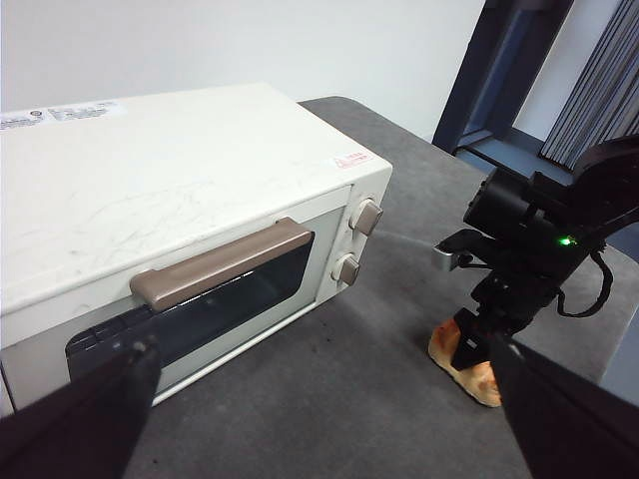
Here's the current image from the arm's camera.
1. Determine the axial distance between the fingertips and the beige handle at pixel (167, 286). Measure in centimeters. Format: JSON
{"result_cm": 15}
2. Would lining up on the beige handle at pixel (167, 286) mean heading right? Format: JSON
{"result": false}
